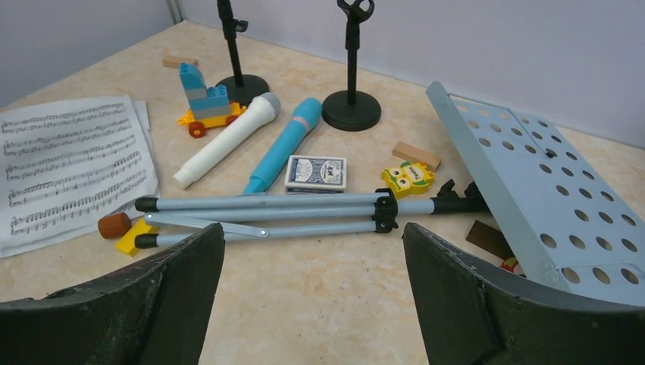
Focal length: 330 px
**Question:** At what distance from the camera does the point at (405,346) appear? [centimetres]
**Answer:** 35.0 cm.

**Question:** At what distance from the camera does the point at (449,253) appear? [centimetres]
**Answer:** 10.5 cm.

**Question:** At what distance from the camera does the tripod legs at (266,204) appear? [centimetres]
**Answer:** 41.6 cm.

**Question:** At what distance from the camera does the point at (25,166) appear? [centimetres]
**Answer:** 50.3 cm.

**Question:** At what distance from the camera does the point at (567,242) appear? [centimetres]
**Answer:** 38.1 cm.

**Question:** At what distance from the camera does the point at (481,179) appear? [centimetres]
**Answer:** 40.5 cm.

